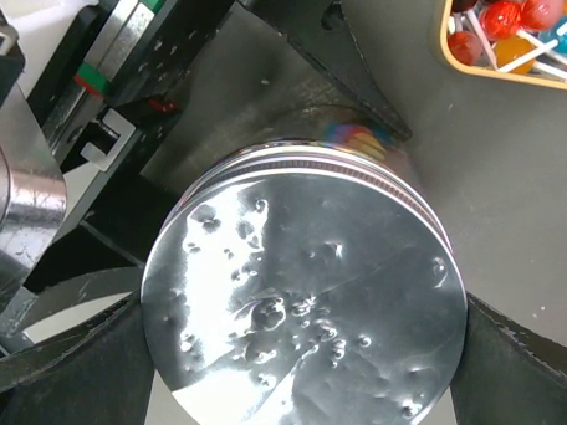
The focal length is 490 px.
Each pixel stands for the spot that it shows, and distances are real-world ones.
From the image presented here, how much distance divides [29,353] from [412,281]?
82 mm

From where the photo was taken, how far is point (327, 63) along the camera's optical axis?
0.502 feet

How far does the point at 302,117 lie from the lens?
202mm

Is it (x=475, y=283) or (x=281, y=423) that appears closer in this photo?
(x=281, y=423)

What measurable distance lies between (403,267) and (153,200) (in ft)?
0.44

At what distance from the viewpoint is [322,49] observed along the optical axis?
14.7 cm

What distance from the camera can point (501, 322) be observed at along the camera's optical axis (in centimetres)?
10.6

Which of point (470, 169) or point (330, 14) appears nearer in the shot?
point (330, 14)

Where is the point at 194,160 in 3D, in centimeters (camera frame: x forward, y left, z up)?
(23.0, 4.1, 2.4)

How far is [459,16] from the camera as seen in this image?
182 mm

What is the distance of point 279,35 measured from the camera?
0.21 metres

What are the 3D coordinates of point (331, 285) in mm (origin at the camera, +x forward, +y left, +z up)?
(117, -12, -18)

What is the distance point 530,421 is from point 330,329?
0.164 feet

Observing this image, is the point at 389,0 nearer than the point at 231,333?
No

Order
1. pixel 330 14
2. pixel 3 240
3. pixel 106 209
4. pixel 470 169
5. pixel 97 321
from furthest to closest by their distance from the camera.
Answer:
1. pixel 470 169
2. pixel 106 209
3. pixel 330 14
4. pixel 97 321
5. pixel 3 240

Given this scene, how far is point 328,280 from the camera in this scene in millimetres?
116

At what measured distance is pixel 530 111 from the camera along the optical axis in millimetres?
200

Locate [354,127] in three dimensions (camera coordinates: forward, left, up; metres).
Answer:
(0.174, -0.026, 0.030)

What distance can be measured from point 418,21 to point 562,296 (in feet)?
0.47

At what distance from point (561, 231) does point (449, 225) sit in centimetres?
5.1

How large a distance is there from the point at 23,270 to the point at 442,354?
0.09m

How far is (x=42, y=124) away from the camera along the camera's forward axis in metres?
0.13

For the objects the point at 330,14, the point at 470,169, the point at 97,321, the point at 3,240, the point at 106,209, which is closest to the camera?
the point at 3,240
